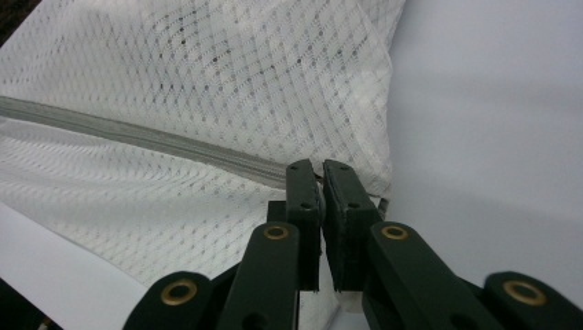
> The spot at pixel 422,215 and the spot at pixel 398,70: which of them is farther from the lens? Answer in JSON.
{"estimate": "spot at pixel 398,70"}
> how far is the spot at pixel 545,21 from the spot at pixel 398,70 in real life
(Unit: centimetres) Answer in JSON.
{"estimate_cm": 7.3}
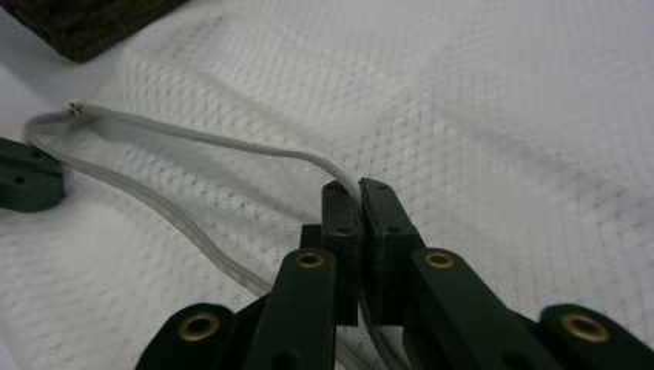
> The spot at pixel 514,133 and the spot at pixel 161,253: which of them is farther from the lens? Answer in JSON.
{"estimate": "spot at pixel 514,133"}
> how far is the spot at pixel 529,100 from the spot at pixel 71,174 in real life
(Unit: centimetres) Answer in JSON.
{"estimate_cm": 21.2}
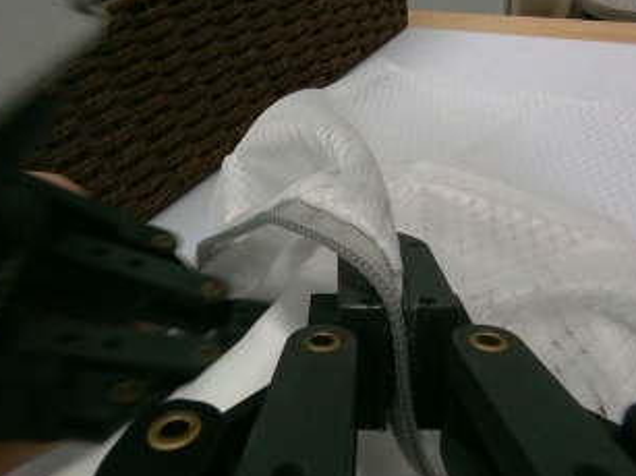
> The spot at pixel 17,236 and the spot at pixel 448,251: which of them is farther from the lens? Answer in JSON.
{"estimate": "spot at pixel 448,251"}
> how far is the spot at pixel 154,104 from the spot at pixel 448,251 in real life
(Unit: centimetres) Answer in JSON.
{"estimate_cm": 19.3}
